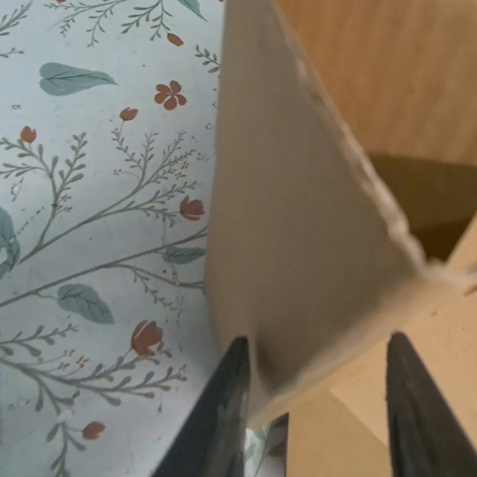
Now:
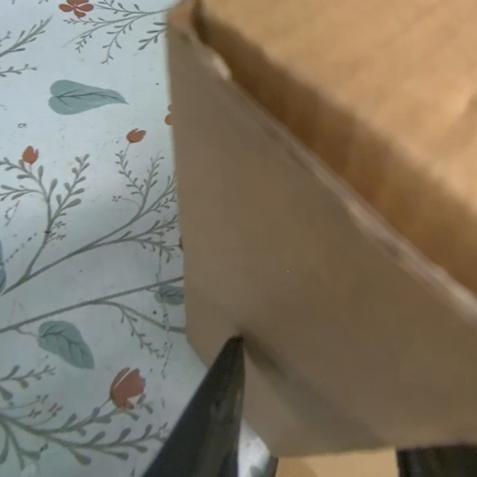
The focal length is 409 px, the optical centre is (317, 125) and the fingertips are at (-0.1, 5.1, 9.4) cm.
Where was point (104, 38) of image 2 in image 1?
[87, 23]
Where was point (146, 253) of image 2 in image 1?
[150, 219]
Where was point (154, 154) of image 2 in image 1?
[148, 130]
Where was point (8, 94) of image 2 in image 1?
out of view
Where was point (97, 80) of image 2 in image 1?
[85, 63]
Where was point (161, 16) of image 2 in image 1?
out of view
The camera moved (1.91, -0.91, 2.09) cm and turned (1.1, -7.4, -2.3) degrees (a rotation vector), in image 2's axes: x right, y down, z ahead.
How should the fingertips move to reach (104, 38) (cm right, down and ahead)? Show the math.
Same point in image 1: (87, 23)
Lens distortion: small
Corrected for the turn = (87, 23) rotated by (-1.1, 7.4, 2.3) degrees = (157, 30)
Parallax in x = 157 - 104 = 53 px
Pixels from centre = 157 - 317 = -160 px
Depth = (focal length · move right - pixels from centre · move ahead) / parallax = (409 · 1.91 - (-160) · 2.09) / 53 = (781.19 - (-334.4)) / 53 = 1115.59 / 53 = 21.0 cm
Right of the camera ≈ -10.9 cm
Down from the camera ≈ -4.2 cm
From the fingertips = (right, down, depth) - fingertips = (-10.9, -4.2, 21.0) - (-0.1, 5.1, 9.4) = (-10.8, -9.3, 11.6) cm
Is that point where the fingertips would close? no
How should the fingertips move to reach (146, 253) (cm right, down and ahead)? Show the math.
Same point in image 1: (150, 219)
Lens distortion: small
Corrected for the turn = (150, 219) rotated by (-1.1, 7.4, 2.3) degrees = (205, 218)
Parallax in x = 205 - 146 = 59 px
Pixels from centre = 205 - 317 = -112 px
Depth = (focal length · move right - pixels from centre · move ahead) / parallax = (409 · 1.91 - (-112) · 2.09) / 59 = (781.19 - (-234.08)) / 59 = 1015.27 / 59 = 17.2 cm
Right of the camera ≈ -7.3 cm
Down from the camera ≈ 5.1 cm
From the fingertips = (right, down, depth) - fingertips = (-7.3, 5.1, 17.2) - (-0.1, 5.1, 9.4) = (-7.2, 0.0, 7.8) cm
Is that point where the fingertips would close? no
